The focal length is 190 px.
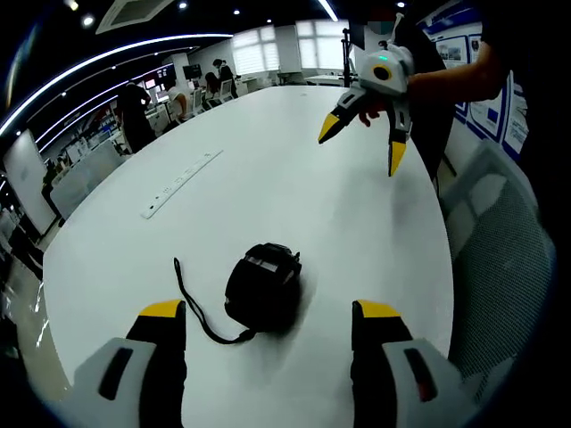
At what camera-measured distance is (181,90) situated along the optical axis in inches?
94.68

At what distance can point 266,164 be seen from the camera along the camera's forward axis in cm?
43.0

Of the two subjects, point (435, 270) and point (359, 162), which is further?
point (359, 162)

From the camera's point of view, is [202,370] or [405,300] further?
[405,300]

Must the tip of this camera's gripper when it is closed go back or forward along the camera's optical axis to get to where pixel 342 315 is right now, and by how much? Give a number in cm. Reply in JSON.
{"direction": "forward", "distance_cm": 7.3}

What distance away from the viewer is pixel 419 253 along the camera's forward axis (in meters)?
0.223

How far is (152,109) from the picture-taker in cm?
261.0

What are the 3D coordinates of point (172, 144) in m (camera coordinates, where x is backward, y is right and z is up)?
(-0.686, -0.459, 0.327)

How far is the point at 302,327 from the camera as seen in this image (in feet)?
0.606

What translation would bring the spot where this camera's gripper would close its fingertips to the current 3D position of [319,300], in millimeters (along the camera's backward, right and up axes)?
(-89, 46, -38)

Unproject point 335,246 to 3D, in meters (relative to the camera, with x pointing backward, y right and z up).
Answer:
(-0.256, 0.081, -0.039)

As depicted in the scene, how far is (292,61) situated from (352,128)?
19.302ft

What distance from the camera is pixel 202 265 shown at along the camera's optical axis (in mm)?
255

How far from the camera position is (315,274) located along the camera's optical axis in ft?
0.757

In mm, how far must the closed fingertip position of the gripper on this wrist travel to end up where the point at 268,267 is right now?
43

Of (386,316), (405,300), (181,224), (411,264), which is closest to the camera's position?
(386,316)

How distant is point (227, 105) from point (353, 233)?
1255 millimetres

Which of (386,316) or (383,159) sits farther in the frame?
(383,159)

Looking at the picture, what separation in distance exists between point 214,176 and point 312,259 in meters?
0.308

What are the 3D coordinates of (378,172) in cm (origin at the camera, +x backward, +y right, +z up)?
(-37.0, 22.5, 10.4)

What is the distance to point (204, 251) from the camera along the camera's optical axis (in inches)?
10.71

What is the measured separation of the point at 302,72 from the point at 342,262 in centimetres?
617.6

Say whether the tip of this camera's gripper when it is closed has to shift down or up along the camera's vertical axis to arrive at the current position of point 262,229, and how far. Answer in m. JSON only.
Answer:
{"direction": "up", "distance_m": 0.042}

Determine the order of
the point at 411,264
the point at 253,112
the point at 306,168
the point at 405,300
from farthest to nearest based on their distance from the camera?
the point at 253,112
the point at 306,168
the point at 411,264
the point at 405,300

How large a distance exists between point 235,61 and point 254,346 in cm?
732.6

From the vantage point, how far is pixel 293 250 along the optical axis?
25.9 centimetres

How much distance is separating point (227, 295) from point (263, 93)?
1.655m
